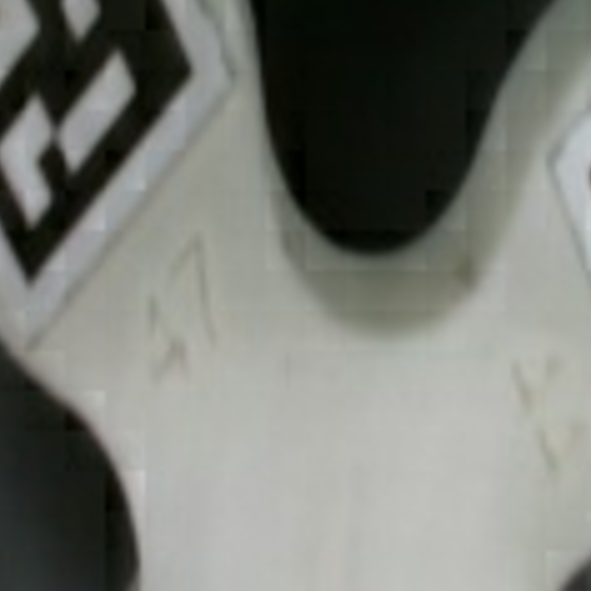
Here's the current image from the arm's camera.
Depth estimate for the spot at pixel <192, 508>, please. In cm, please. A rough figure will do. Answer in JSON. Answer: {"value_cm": 8}
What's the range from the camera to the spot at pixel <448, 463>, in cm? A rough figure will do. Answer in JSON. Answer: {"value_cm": 8}
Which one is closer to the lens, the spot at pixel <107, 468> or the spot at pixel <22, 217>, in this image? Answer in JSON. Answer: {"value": "spot at pixel <22, 217>"}
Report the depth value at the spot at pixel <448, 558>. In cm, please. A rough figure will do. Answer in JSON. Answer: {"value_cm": 8}
